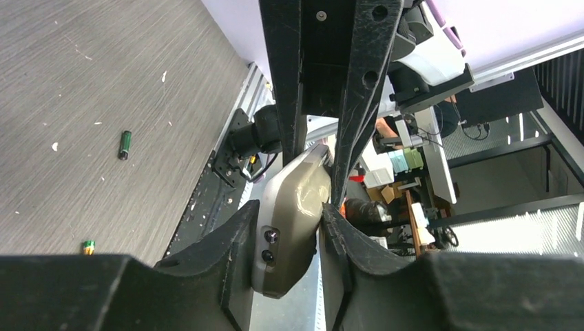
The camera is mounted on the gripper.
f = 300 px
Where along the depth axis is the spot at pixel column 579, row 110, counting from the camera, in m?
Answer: 2.936 m
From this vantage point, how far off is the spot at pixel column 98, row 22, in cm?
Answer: 43.9 cm
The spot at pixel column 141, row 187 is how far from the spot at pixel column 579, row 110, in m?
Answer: 4.015 m
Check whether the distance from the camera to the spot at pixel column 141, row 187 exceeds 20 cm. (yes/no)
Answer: Yes
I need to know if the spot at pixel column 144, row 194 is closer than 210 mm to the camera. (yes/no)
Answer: No
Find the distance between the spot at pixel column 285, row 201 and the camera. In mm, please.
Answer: 108 mm
